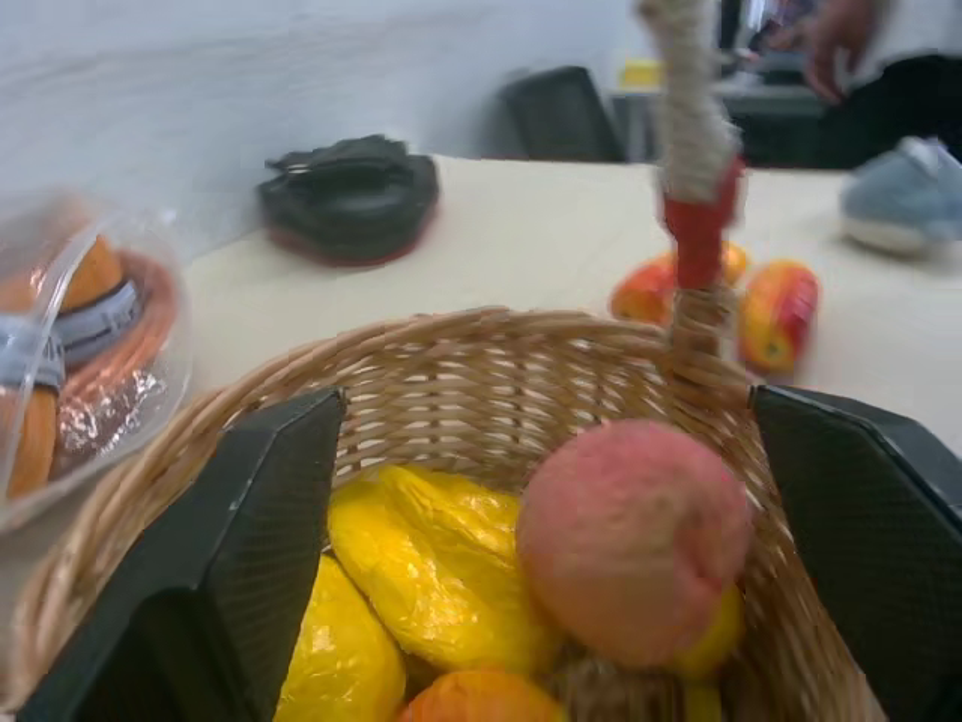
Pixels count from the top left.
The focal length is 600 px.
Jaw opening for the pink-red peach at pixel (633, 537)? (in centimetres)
The pink-red peach at pixel (633, 537): about 6.2 centimetres.

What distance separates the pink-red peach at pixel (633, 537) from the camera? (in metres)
That's 0.152 metres.

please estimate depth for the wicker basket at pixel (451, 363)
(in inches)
Approximately 9.1 inches.

